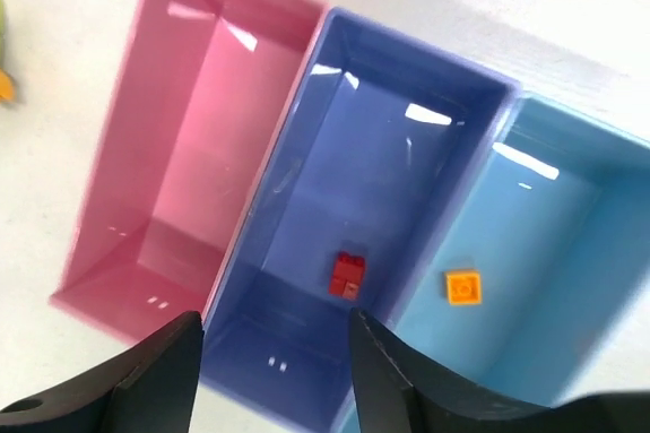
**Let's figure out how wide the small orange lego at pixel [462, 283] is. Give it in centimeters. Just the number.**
1.7

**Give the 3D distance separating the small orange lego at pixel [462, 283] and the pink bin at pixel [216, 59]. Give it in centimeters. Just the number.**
17.8

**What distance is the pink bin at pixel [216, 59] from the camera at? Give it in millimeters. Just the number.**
242

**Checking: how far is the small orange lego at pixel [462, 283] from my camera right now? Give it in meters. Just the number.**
0.232

